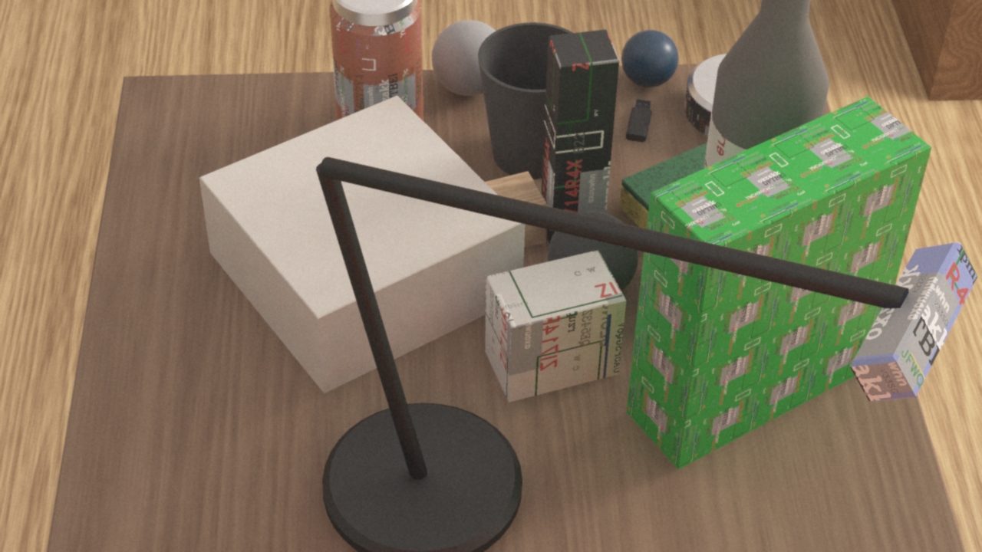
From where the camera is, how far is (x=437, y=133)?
4.536ft

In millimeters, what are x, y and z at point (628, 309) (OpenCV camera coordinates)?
(102, 25, 1244)

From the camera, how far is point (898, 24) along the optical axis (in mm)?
2693

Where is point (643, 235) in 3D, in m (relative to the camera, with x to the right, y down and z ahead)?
(0.078, -0.021, 0.856)

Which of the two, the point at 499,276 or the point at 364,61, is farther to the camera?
the point at 364,61

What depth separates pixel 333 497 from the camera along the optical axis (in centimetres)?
109.6

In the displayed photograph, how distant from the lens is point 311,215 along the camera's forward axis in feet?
3.924

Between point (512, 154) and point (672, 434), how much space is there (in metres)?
0.304

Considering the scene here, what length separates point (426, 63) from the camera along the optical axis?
2.606 metres

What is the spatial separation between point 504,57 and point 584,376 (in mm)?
291

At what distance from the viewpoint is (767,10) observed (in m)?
1.092

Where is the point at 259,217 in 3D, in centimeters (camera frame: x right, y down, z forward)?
(-16.5, -4.2, 119.4)

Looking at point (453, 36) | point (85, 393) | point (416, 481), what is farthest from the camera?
point (453, 36)

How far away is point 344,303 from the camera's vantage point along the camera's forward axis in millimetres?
1136

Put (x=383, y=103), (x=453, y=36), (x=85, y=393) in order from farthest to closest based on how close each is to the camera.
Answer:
(x=453, y=36), (x=383, y=103), (x=85, y=393)

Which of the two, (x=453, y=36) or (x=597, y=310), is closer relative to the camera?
(x=597, y=310)

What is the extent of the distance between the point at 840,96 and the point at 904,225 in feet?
4.933

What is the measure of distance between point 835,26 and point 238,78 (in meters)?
1.493

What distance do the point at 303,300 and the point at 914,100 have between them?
1642mm

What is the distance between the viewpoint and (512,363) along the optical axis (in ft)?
3.770

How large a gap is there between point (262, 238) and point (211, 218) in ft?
0.256

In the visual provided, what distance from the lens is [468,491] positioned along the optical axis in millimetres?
1100
